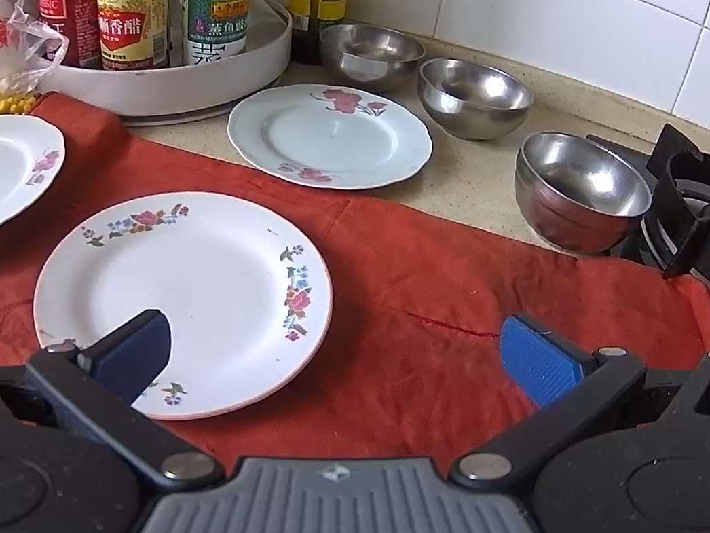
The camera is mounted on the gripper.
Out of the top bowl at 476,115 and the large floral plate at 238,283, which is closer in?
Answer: the large floral plate
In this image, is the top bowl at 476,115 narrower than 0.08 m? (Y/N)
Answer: N
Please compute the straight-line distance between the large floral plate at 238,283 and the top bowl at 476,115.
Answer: It comes to 10.7 in.
